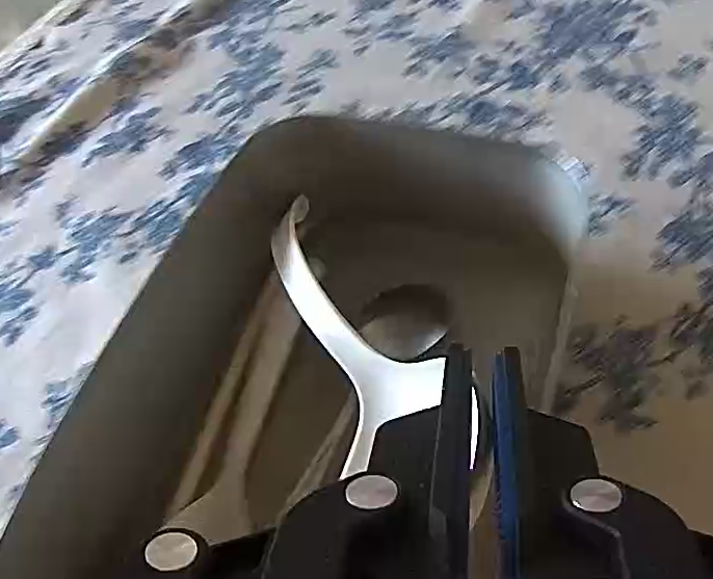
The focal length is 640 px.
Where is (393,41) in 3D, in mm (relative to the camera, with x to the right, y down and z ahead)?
(19, -144, 353)

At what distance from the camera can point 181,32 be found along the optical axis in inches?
15.71

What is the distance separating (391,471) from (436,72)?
281mm

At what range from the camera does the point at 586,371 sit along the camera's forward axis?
208mm

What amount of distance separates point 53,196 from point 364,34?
204 millimetres

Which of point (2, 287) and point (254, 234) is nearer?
point (254, 234)

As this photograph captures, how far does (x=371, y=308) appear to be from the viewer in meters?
0.24

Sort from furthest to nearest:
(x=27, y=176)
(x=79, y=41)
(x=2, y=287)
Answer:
(x=79, y=41)
(x=27, y=176)
(x=2, y=287)

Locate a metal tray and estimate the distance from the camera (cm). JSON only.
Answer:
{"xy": [153, 299], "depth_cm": 19.3}

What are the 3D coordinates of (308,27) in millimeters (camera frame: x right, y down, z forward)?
(-35, -163, 382)

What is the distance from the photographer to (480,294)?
232 mm

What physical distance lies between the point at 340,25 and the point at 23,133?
215 mm

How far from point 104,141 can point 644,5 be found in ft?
1.13

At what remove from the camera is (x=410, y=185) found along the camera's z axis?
0.773ft

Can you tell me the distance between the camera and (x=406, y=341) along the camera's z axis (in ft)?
0.74

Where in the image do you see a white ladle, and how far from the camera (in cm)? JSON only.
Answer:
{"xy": [366, 360], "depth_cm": 16.5}

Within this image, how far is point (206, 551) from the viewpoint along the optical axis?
2.95 inches

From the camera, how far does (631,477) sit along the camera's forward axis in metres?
0.18

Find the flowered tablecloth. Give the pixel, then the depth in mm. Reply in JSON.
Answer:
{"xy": [693, 91], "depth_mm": 291}

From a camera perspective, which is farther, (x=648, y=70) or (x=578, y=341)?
(x=648, y=70)
